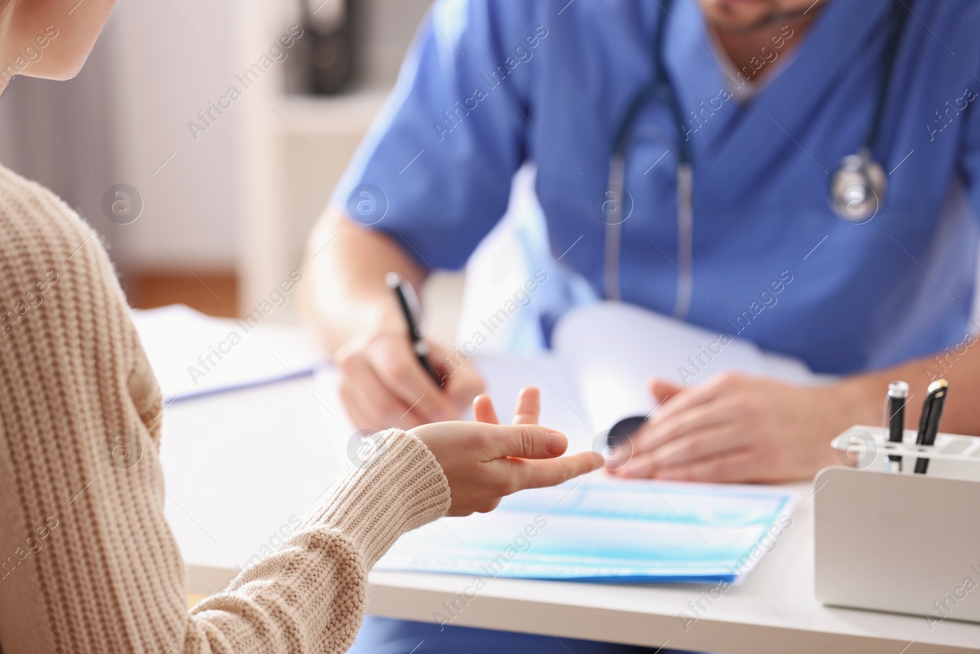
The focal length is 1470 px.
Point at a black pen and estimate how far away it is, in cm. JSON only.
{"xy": [411, 323], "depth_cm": 122.1}
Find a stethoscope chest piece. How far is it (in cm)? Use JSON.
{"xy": [857, 187], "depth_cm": 135.4}
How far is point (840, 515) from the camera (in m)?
0.91
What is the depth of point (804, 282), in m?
1.40
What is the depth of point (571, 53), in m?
1.43
